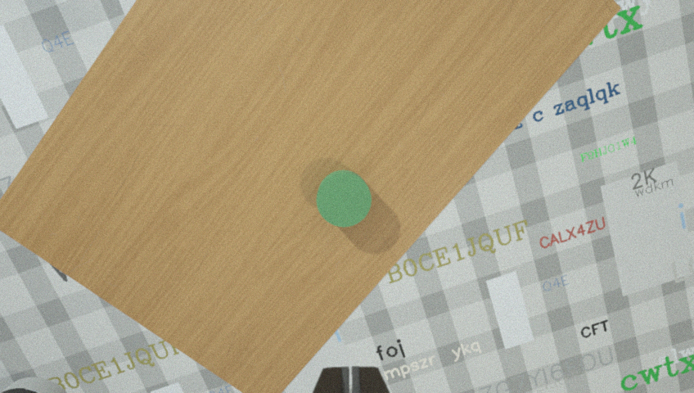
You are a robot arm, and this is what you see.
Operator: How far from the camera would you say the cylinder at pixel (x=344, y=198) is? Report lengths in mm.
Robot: Somewhere near 299 mm.
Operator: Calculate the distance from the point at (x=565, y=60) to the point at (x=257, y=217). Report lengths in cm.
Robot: About 30.1 cm.
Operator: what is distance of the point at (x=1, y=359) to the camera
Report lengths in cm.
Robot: About 33.9 cm.
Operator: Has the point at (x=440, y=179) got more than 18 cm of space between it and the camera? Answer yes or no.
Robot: yes
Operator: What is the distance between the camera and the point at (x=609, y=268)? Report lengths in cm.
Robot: It's 34.3 cm away.
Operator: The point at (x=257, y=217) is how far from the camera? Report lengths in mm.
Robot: Maybe 322 mm.
